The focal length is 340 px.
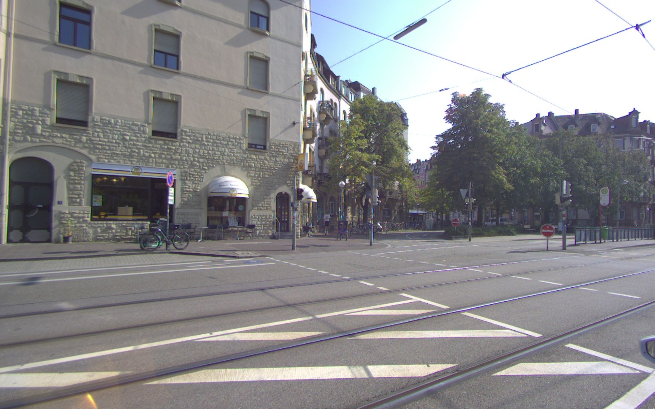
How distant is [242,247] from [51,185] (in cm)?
893

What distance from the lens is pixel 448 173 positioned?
32303 mm

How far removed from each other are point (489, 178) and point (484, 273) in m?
24.2

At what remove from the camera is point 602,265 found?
10.3 metres

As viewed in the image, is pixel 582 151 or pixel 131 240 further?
pixel 582 151

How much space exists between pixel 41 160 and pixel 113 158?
2.66 metres

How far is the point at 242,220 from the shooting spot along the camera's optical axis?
64.6ft

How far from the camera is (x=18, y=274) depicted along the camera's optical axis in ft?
28.3

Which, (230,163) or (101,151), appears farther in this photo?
(230,163)

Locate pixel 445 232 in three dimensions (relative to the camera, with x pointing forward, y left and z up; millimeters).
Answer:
(28113, -9636, -2085)

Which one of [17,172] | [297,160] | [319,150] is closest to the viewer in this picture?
[17,172]

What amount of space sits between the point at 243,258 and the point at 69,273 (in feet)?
16.5

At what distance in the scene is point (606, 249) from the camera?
52.8 ft

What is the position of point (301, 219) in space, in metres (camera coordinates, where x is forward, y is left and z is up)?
(25.53, 2.19, -0.94)

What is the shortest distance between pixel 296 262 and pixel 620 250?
618 inches

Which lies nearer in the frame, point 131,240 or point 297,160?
point 131,240

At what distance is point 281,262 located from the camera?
10748mm

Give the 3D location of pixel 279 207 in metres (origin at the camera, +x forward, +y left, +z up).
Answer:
(21.09, 3.19, -0.04)

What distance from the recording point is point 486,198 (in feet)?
122

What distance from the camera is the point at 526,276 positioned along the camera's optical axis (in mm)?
8202

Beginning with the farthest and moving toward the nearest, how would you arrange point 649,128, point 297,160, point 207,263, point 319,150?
point 649,128
point 319,150
point 297,160
point 207,263

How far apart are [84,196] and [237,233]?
736 cm

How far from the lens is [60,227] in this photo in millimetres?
14908
